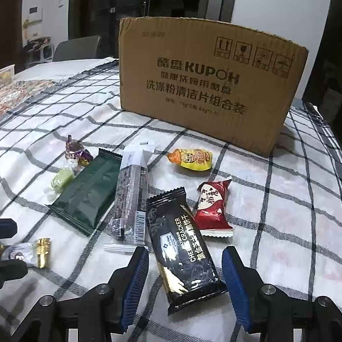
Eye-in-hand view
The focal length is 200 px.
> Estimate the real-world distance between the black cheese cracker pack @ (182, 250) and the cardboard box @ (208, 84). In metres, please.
Straight line: 0.183 m.
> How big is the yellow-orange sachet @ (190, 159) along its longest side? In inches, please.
Somewhere around 1.8 in.
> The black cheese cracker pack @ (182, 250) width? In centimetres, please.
Roughly 3.4 cm.
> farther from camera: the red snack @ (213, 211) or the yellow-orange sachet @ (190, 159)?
It would be the yellow-orange sachet.
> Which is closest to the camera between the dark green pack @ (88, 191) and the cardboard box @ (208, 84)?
Should be the dark green pack.
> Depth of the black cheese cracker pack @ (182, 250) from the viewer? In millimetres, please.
About 130 mm from the camera.
